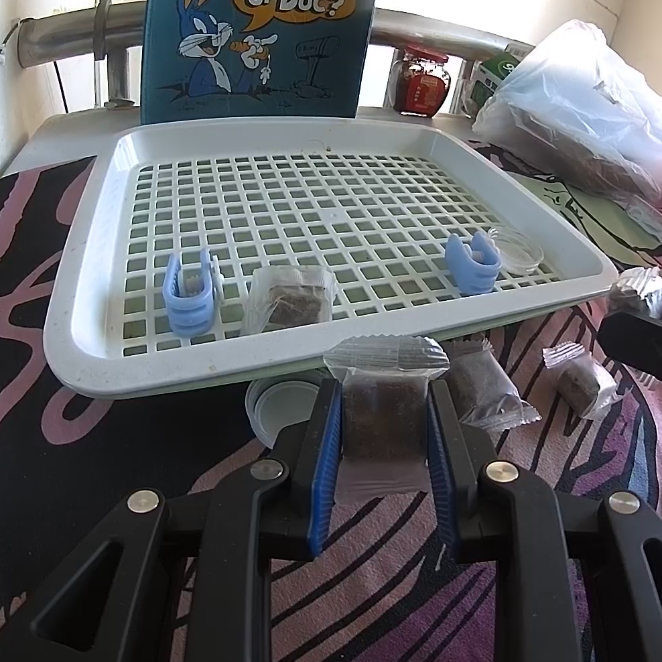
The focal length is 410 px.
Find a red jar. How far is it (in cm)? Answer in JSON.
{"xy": [419, 82], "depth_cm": 52.7}
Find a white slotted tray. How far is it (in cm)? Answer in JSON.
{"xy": [368, 200], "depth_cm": 29.6}
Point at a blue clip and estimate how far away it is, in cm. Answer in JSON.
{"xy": [476, 275], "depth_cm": 22.0}
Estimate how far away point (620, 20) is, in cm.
181.3
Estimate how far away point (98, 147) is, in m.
0.32
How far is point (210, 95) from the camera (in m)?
0.39
